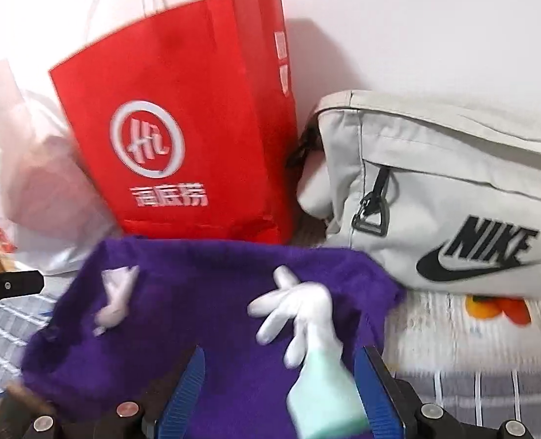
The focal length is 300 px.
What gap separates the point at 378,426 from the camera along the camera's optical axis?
7.3cm

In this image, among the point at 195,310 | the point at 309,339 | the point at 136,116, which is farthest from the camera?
the point at 195,310

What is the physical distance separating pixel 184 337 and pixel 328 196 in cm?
19.4

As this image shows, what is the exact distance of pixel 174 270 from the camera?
13.02 inches

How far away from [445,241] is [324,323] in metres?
0.13

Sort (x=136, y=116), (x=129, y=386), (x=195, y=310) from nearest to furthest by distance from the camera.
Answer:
(x=129, y=386)
(x=136, y=116)
(x=195, y=310)

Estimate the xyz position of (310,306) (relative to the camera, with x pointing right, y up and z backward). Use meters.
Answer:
(0.029, -0.063, -0.213)

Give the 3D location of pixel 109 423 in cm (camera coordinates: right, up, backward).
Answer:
(-4.4, -5.1, -5.7)

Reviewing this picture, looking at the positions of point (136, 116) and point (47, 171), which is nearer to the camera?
point (136, 116)

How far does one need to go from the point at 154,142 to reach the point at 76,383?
0.835 ft

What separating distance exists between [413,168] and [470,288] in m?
0.13

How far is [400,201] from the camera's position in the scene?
239 mm

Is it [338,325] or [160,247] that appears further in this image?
[160,247]

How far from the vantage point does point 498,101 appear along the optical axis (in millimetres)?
265

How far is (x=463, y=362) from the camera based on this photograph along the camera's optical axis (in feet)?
0.66

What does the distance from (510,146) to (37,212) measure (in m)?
0.51

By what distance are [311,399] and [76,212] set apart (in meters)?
0.36

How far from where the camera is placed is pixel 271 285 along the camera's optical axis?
0.29 meters

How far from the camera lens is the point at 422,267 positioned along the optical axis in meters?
0.25

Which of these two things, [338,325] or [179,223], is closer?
[338,325]

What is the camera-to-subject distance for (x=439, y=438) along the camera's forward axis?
0.05 m

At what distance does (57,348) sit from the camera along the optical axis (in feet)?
0.83

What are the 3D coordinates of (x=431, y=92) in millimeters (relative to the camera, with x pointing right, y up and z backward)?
(178, 153, -290)
